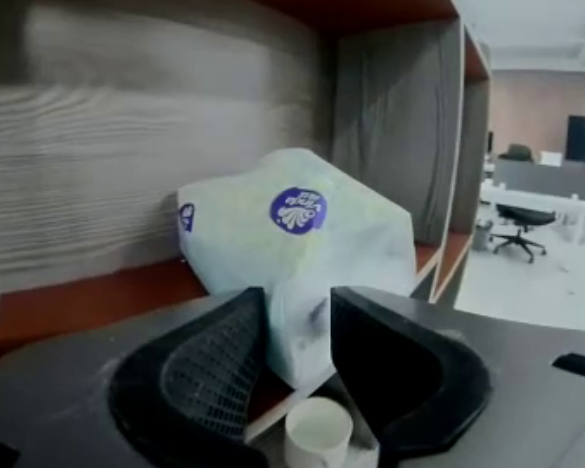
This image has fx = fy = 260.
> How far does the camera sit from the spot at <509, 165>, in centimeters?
Approx. 178.6 centimeters
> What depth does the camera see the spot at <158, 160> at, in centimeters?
Approx. 15.7 centimeters
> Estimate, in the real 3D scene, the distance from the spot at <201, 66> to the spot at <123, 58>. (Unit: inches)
Approx. 2.1 inches
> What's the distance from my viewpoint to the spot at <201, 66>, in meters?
Approx. 0.152 meters
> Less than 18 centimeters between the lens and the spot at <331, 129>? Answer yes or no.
No
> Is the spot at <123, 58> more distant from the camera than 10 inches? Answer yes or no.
No
